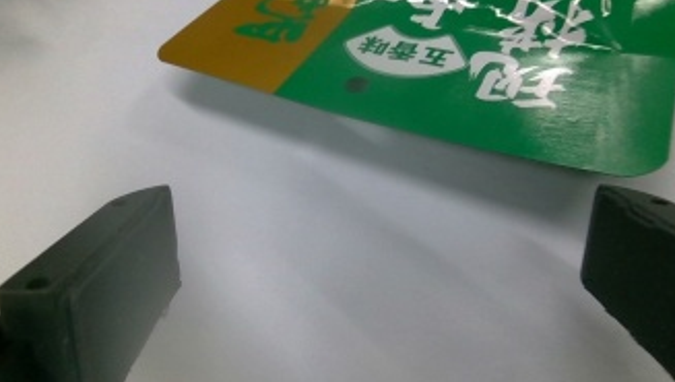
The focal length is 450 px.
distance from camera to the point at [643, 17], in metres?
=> 0.129 metres
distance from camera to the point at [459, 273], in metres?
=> 0.121 metres
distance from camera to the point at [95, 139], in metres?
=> 0.177 metres
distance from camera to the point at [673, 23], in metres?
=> 0.125 metres
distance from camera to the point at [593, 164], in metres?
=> 0.112 metres
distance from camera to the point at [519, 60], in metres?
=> 0.133 metres
